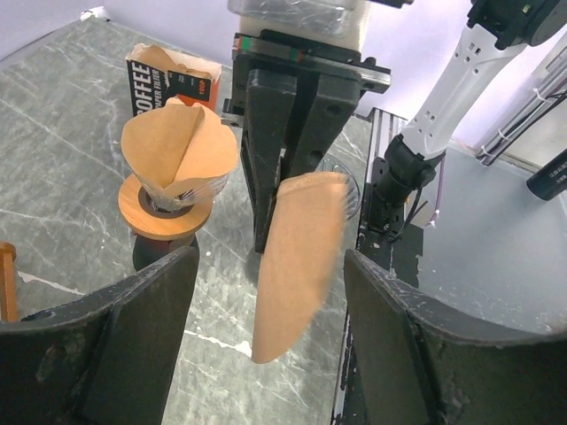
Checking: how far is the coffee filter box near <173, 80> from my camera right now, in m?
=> 0.549
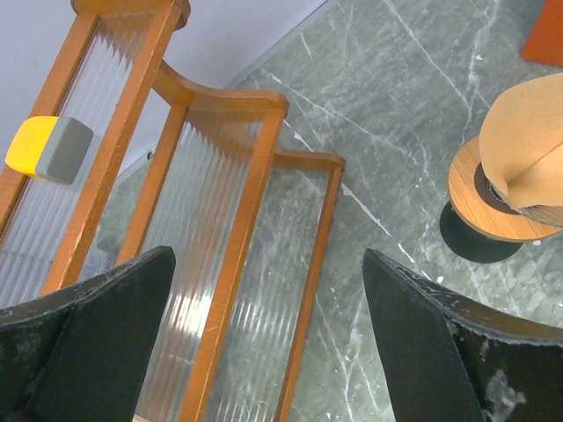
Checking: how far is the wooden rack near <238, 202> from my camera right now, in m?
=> 0.347
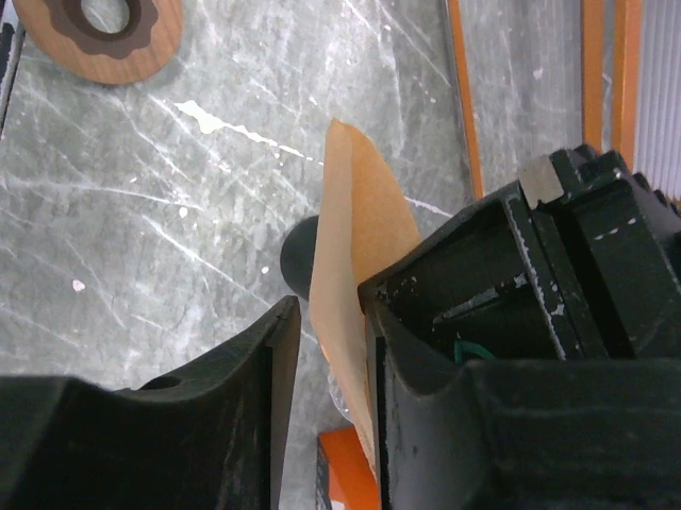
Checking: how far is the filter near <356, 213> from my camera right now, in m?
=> 0.148
